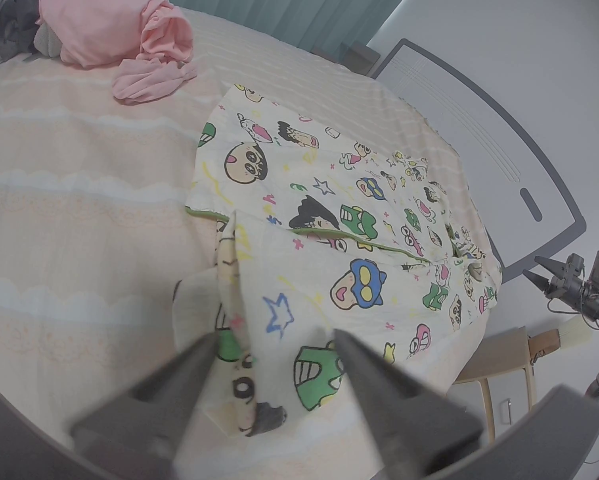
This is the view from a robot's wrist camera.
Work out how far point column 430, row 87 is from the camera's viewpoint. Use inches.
35.2 inches

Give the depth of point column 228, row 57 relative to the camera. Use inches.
12.3 inches

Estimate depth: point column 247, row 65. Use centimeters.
33.1 centimeters

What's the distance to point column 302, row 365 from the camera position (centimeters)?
9.9 centimeters

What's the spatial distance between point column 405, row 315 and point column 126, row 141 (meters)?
0.274 meters

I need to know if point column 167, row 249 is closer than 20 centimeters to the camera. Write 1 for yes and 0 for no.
1

